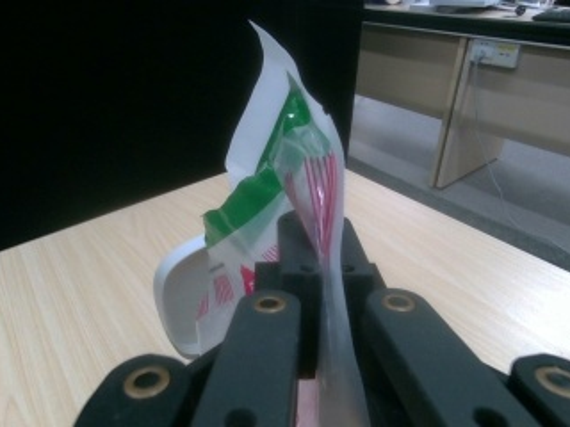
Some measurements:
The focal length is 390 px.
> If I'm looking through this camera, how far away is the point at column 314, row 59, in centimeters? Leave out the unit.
117.0
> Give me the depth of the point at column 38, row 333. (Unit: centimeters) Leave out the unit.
37.6
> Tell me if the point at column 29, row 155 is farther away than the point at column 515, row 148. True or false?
False
